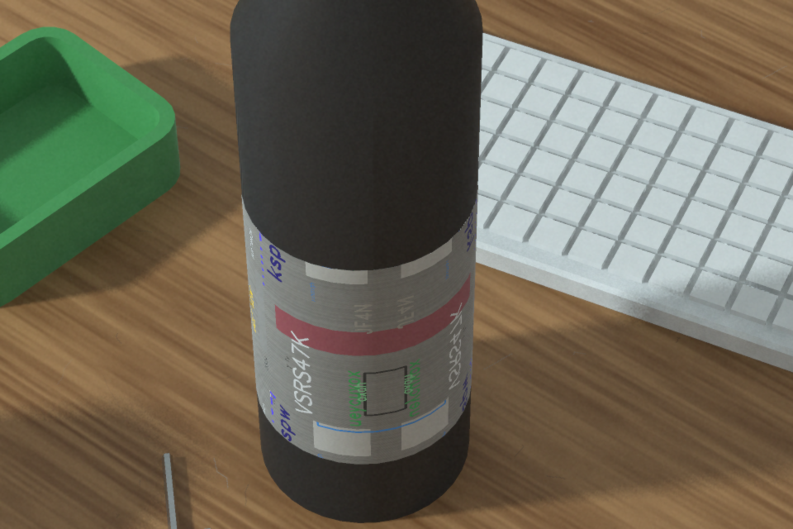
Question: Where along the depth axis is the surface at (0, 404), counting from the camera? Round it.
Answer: Estimated at 0.99 m.

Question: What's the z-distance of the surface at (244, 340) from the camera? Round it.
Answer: Roughly 1.02 m.

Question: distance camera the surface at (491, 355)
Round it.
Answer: It's about 1.01 m away.

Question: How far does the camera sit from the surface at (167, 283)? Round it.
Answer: Looks like 1.04 m.

